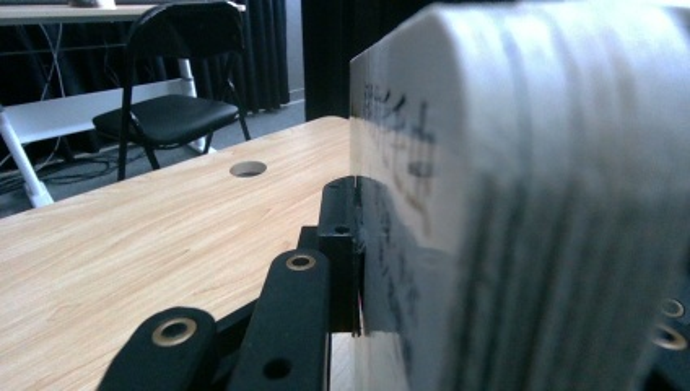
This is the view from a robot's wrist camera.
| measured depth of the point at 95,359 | 23.7 cm |
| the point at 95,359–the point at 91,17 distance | 130.7 cm |
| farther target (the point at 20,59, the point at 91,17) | the point at 20,59 |
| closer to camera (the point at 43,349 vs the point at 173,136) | the point at 43,349 |
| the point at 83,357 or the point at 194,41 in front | the point at 83,357 |
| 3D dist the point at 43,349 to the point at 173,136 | 91.7 cm |
